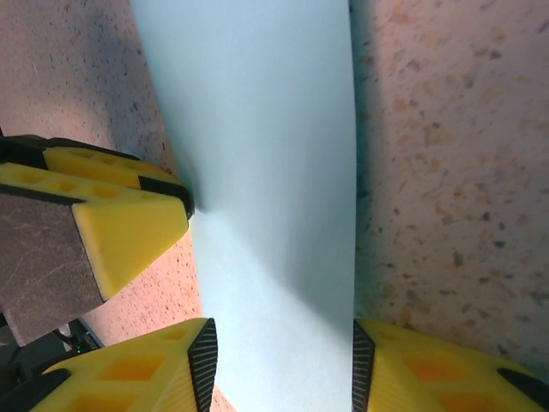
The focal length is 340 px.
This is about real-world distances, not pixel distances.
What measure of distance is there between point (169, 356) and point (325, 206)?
0.05m

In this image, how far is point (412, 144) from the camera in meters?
0.07

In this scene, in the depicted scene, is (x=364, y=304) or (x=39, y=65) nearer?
(x=364, y=304)

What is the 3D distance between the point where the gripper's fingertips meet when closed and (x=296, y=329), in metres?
0.03

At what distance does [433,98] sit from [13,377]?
1.624 ft

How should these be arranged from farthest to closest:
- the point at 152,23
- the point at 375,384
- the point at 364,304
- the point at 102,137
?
the point at 102,137 → the point at 152,23 → the point at 364,304 → the point at 375,384

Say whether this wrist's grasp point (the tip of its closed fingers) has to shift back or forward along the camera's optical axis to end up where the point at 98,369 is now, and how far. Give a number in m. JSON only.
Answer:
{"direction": "back", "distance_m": 0.030}

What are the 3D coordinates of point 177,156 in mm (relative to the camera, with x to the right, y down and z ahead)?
(-43, -23, 146)

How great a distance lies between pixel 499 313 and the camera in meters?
0.07

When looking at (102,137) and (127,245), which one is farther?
(102,137)

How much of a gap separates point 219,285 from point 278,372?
44 millimetres

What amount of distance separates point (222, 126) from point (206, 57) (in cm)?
2.4

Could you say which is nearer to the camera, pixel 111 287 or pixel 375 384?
pixel 375 384

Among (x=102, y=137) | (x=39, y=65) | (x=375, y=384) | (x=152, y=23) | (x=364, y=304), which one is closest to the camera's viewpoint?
(x=375, y=384)

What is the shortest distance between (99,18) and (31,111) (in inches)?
9.28

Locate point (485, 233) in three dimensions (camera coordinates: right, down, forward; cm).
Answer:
(4.2, 0.5, 6.7)

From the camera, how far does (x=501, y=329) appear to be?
6.9 cm

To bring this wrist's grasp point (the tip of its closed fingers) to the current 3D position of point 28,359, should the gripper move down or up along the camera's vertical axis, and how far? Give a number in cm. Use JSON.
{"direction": "down", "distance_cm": 15.1}

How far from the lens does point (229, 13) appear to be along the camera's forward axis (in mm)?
101

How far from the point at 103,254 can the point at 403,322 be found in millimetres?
91

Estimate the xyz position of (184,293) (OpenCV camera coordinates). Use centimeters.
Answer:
(-5.0, 4.6, 18.3)

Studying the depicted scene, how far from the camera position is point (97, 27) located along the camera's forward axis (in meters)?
0.17

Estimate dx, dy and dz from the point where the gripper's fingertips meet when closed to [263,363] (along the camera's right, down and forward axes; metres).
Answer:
(-0.006, 0.030, 0.048)

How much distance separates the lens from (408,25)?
0.07 m

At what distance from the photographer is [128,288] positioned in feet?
0.85

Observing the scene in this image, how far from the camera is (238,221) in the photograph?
126mm

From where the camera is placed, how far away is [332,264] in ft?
0.32
